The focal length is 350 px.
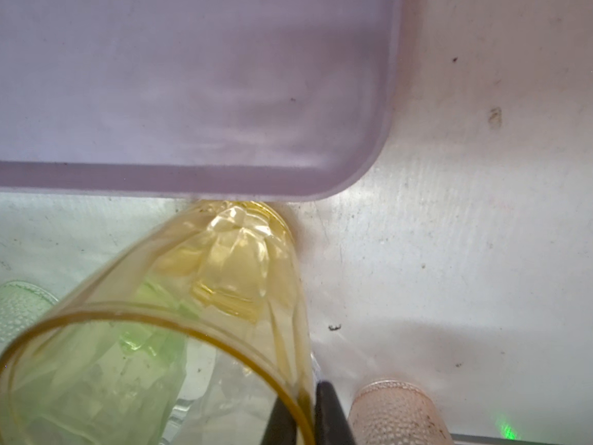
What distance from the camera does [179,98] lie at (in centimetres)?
13.5

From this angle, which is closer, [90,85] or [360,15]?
[360,15]

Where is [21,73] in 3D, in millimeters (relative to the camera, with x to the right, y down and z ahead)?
(-110, -56, 137)

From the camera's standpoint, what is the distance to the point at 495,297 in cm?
16.7

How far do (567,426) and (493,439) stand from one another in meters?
0.045

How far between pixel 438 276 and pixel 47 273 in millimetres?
209

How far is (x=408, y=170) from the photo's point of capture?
141 mm

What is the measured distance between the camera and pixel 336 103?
0.129 m

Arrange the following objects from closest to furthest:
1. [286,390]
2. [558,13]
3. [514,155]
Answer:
[286,390] < [558,13] < [514,155]

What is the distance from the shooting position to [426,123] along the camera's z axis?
13.1 cm

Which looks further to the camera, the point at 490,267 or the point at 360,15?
the point at 490,267

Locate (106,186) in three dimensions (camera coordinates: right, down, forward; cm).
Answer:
(-8.3, -1.5, 15.1)

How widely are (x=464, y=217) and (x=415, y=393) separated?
4.10 inches

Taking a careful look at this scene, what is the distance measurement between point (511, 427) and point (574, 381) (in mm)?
49

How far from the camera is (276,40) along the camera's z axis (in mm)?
121

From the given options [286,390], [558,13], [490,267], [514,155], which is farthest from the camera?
[490,267]

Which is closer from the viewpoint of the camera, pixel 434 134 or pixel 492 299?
pixel 434 134

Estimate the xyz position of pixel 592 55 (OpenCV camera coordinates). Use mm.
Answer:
(101, -53, 114)

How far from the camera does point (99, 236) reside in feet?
0.585

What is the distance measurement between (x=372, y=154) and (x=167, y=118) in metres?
0.083

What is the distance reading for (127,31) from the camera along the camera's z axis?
0.125 meters

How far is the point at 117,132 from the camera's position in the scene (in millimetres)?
145

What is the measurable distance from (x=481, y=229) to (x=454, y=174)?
2.9cm
